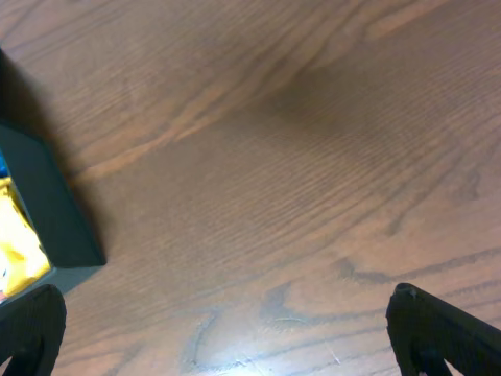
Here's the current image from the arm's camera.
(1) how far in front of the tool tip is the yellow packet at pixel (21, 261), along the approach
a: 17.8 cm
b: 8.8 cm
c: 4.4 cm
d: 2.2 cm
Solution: a
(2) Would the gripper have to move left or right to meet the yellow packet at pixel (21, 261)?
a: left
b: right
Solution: a
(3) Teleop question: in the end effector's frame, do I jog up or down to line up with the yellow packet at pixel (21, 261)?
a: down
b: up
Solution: a
